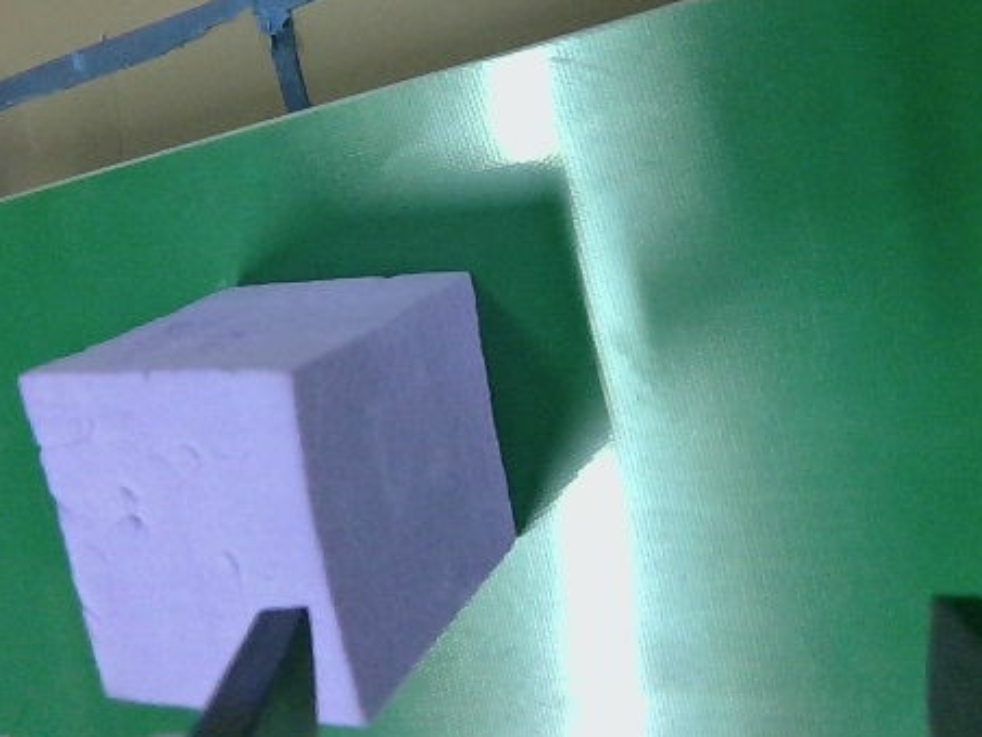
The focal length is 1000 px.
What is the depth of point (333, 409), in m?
0.165
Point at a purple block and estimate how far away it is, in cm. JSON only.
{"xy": [277, 446], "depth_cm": 16.2}
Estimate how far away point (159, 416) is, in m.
0.171
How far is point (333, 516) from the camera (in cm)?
16.5
